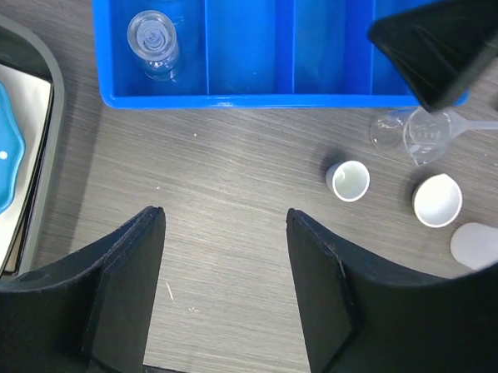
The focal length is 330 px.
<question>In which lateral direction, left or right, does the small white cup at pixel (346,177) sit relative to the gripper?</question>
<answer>Right.</answer>
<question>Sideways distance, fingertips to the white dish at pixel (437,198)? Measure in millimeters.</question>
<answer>Right by 265 mm.</answer>
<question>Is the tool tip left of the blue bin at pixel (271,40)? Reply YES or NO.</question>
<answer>YES.</answer>
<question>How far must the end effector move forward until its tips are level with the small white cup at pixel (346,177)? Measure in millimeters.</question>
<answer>158 mm.</answer>
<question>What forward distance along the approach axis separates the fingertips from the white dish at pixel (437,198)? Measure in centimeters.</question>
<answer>15.6 cm.</answer>
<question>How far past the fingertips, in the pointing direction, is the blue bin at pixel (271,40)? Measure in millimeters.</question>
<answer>268 mm.</answer>
